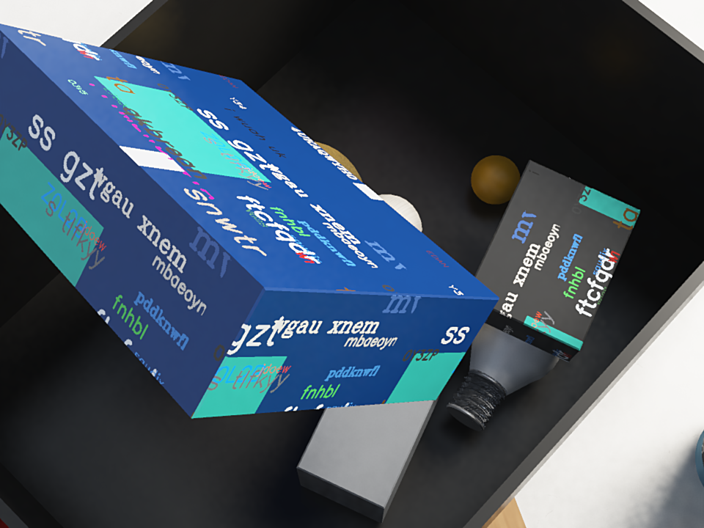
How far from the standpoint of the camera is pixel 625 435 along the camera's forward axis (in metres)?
0.732

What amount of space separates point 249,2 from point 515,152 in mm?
198

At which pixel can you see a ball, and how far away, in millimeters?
(495, 180), 752 millimeters

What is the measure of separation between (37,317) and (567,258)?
0.321m

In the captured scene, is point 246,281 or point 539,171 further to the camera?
point 539,171

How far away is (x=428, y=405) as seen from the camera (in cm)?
67.4

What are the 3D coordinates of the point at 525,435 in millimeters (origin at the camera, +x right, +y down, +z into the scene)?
(102, 101, 729)

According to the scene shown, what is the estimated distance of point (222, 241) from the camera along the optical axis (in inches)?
17.72

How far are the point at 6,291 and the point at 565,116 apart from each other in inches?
14.04

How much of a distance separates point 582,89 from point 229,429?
11.42 inches

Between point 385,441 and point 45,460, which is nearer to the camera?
point 385,441

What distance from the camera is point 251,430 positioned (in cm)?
72.9

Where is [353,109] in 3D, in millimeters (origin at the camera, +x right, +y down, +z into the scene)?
(1, -100, 800)

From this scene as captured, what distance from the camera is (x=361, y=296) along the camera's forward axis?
1.567ft

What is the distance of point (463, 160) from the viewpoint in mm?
788

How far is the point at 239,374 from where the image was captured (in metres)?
0.454

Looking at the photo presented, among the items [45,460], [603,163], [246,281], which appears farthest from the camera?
[603,163]

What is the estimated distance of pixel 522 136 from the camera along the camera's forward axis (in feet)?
2.603
